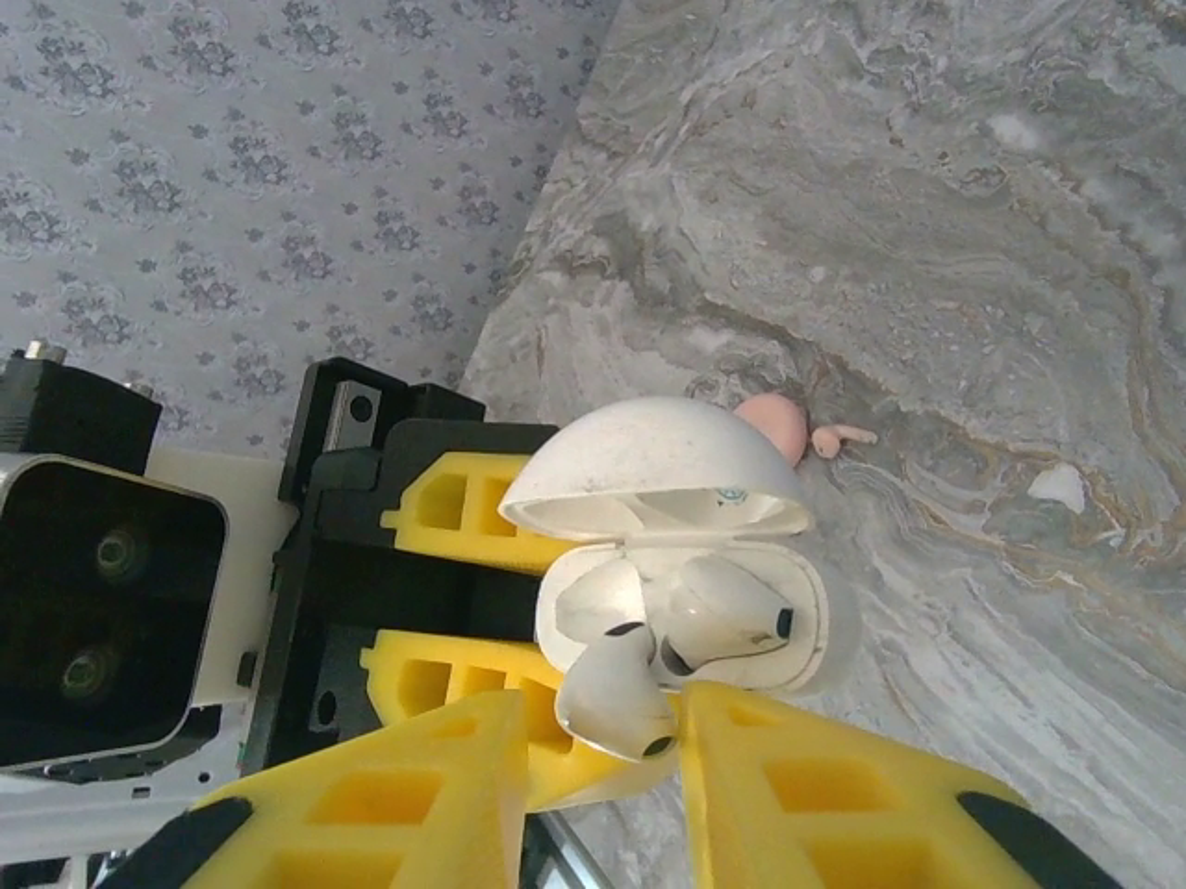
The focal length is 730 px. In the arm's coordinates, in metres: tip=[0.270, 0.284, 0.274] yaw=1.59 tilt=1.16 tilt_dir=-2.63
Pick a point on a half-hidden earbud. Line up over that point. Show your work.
Half-hidden earbud: pixel (612, 704)
Where the gripper would land: (603, 719)
Error right in the image ≈ 0.003 m
Error up in the image ≈ 0.001 m
Image right, in the arm's axes = (cos(yaw), sin(yaw)) = (cos(1.59), sin(1.59)) = (-0.019, 1.000)
Image up, in the arm's axes = (-sin(yaw), cos(yaw)) = (-1.000, -0.019)
Move = error right * image right + error up * image up = 0.003 * (-0.019, 1.000) + 0.001 * (-1.000, -0.019) = (-0.001, 0.003) m
New position = tip + move = (0.270, 0.284) + (-0.001, 0.003) = (0.269, 0.287) m
Length of the move = sqrt((-0.001)^2 + 0.003^2) = 0.003 m
Lined up to begin with (within 0.02 m)? 0.003 < 0.02, so yes
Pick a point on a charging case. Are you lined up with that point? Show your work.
Charging case: pixel (656, 482)
Where the gripper would land: (603, 719)
Error right in the image ≈ 0.017 m
Error up in the image ≈ 0.026 m
Image right, in the arm's axes = (cos(yaw), sin(yaw)) = (cos(1.59), sin(1.59)) = (-0.019, 1.000)
Image up, in the arm's axes = (-sin(yaw), cos(yaw)) = (-1.000, -0.019)
Move = error right * image right + error up * image up = 0.017 * (-0.019, 1.000) + 0.026 * (-1.000, -0.019) = (-0.026, 0.017) m
New position = tip + move = (0.270, 0.284) + (-0.026, 0.017) = (0.244, 0.301) m
Length of the move = sqrt((-0.026)^2 + 0.017^2) = 0.031 m
Lined up (within 0.02 m)? 0.031 >= 0.02, so no
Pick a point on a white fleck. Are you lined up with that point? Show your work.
White fleck: pixel (1060, 486)
Where the gripper would land: (603, 719)
Error right in the image ≈ 0.005 m
Error up in the image ≈ 0.109 m
Image right, in the arm's axes = (cos(yaw), sin(yaw)) = (cos(1.59), sin(1.59)) = (-0.019, 1.000)
Image up, in the arm's axes = (-sin(yaw), cos(yaw)) = (-1.000, -0.019)
Move = error right * image right + error up * image up = 0.005 * (-0.019, 1.000) + 0.109 * (-1.000, -0.019) = (-0.109, 0.003) m
New position = tip + move = (0.270, 0.284) + (-0.109, 0.003) = (0.161, 0.287) m
Length of the move = sqrt((-0.109)^2 + 0.003^2) = 0.109 m
Lined up (within 0.02 m)? 0.109 >= 0.02, so no
